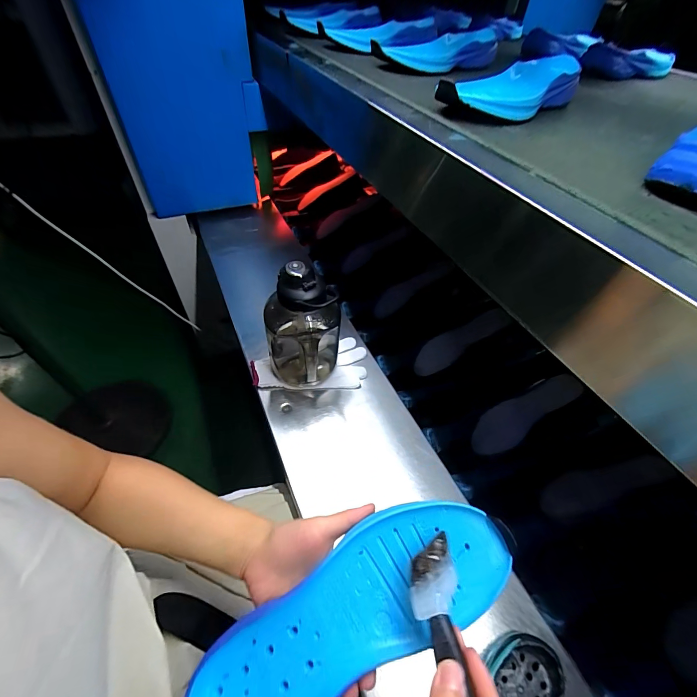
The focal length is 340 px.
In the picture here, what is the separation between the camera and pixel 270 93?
0.770 m

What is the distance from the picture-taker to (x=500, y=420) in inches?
25.24

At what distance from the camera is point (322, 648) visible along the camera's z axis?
25.8 cm

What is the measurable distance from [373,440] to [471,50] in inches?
28.49

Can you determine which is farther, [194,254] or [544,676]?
[194,254]

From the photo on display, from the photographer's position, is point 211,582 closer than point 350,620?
No

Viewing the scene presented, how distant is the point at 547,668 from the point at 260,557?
353 mm

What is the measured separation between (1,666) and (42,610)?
0.026 metres

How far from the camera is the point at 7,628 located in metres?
0.154

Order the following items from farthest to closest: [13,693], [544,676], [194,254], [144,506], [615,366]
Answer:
[194,254] → [615,366] → [544,676] → [144,506] → [13,693]

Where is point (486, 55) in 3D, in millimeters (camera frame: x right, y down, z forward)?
(265, -562, 661)

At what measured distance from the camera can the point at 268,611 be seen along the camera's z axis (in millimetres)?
267

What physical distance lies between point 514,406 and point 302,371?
403mm

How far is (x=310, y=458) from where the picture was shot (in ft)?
1.909

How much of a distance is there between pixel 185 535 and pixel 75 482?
99mm

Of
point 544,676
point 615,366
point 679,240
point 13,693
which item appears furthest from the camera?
point 615,366

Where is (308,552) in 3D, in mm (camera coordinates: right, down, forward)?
(-34, 171, 289)

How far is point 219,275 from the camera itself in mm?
896

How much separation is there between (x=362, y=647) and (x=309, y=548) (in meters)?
0.077

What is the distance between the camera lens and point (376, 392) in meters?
0.649

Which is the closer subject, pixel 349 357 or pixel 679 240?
pixel 679 240

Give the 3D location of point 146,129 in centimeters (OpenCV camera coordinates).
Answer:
(-62.3, -67.5, 106.1)

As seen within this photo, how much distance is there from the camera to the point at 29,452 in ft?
0.791
